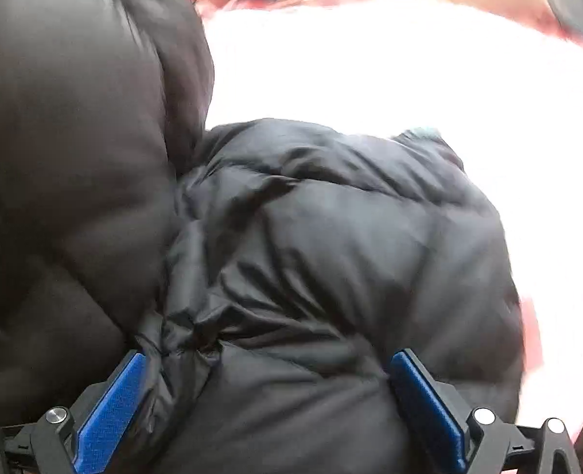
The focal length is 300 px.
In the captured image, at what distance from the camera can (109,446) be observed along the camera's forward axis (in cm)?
5.8

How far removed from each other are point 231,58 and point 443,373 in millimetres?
677

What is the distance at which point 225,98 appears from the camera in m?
0.470

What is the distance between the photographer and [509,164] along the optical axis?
0.278 meters

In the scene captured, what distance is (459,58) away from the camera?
1.374ft

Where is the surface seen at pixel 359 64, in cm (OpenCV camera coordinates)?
(12.4, -30.5, 45.5)

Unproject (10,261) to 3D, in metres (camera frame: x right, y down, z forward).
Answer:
(-0.096, 0.005, 0.069)

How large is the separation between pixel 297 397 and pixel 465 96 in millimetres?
467

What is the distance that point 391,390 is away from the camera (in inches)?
3.77

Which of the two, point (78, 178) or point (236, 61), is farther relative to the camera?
point (236, 61)

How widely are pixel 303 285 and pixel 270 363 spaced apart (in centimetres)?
3.2

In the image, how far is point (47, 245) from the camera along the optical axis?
0.084 metres

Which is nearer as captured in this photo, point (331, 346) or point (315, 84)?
point (331, 346)

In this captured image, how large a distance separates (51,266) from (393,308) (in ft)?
0.435

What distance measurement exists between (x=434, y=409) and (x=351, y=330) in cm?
4.6

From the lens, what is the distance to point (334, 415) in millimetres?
88

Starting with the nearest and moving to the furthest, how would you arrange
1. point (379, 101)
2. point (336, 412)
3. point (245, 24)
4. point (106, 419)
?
point (106, 419) < point (336, 412) < point (379, 101) < point (245, 24)

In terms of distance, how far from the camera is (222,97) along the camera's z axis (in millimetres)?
475

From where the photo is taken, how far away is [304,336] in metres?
0.109

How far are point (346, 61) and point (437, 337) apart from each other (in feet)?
1.671

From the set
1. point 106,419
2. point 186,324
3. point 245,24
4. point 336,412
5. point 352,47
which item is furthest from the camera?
point 245,24

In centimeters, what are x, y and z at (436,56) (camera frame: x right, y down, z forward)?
(27.1, -34.1, 43.4)

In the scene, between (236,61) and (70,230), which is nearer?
(70,230)
